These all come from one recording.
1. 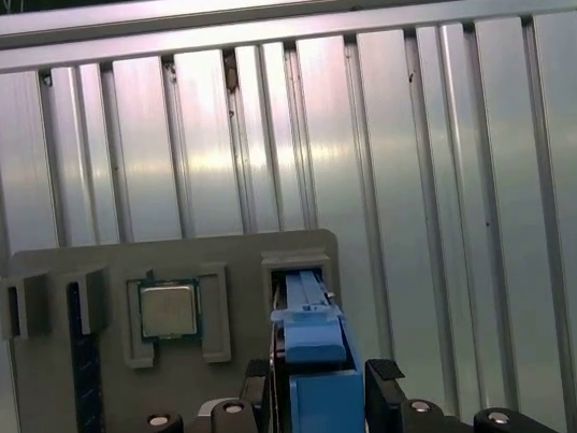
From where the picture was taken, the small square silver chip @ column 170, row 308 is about 10.1 inches away.
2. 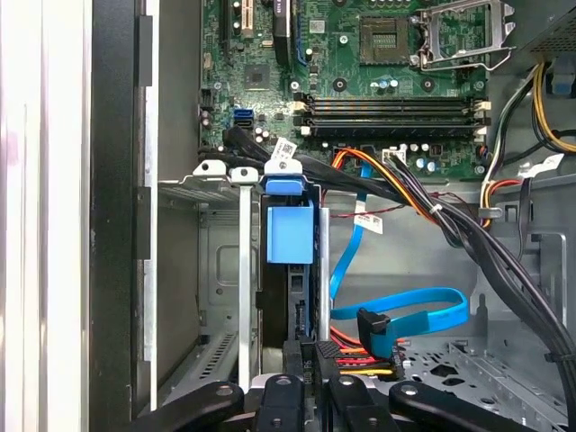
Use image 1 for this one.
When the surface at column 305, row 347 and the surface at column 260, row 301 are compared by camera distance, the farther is the surface at column 260, row 301.
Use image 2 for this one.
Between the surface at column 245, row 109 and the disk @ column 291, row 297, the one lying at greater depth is the surface at column 245, row 109.
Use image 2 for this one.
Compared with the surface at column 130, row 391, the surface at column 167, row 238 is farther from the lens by 3.3 inches.
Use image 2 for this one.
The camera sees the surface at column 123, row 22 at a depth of 5.9 inches.
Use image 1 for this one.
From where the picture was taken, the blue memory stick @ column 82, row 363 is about 9.9 inches away.
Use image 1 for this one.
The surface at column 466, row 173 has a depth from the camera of 11.1 inches.
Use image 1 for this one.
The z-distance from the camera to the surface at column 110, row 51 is 10.8 inches.
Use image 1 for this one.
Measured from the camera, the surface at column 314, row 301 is 6.6 inches away.
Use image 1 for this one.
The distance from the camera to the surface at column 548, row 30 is 11.0 inches.
